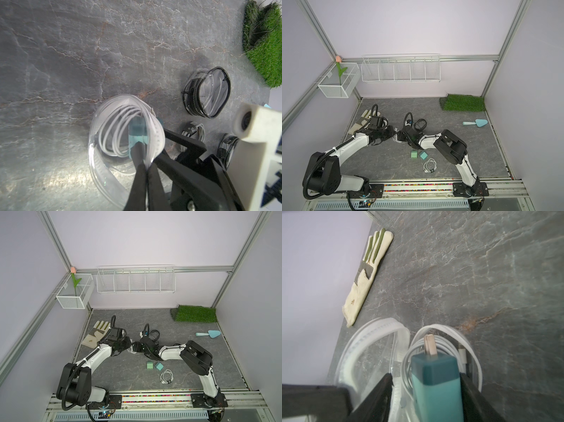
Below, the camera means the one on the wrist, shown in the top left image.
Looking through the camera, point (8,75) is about 4.4 inches away.
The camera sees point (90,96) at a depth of 5.8 inches.
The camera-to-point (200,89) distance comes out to 7.9 inches.
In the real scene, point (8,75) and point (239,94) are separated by 19.6 inches, point to point.
